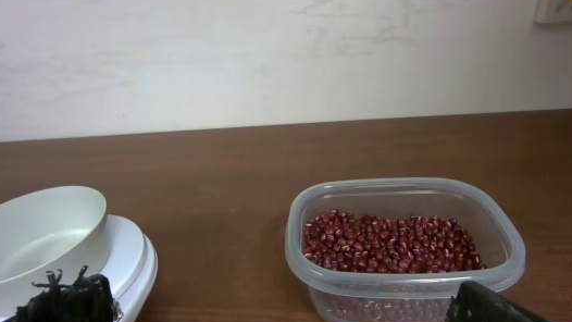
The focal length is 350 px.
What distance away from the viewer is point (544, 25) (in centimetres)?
52.7

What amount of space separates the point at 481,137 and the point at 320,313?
1.301ft

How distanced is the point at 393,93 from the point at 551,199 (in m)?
0.284

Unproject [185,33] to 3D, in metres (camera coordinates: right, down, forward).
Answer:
(-0.160, -0.204, 0.565)

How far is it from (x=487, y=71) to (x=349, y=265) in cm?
47.2

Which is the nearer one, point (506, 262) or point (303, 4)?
point (506, 262)

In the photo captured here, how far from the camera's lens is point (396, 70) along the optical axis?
0.573 meters

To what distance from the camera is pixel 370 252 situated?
26.3 cm

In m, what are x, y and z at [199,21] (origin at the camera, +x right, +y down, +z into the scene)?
(-0.135, -0.219, 0.555)

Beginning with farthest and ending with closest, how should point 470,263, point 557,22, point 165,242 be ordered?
point 557,22 > point 165,242 > point 470,263

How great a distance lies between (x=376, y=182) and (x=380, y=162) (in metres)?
0.184

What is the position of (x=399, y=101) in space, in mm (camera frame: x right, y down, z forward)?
(192, -100, 598)

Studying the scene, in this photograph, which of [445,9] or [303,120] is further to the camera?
[303,120]

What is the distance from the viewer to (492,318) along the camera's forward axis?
3.01 inches

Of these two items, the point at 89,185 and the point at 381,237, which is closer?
the point at 381,237

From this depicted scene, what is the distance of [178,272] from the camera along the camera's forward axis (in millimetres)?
337

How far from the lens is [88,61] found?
1.952 feet

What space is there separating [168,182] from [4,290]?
26.7 cm

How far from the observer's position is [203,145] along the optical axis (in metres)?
0.585

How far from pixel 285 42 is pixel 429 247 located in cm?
40.0

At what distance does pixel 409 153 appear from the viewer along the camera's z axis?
50.0 cm

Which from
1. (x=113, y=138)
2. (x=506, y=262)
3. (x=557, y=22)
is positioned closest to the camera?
(x=506, y=262)

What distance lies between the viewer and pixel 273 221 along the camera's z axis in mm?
394
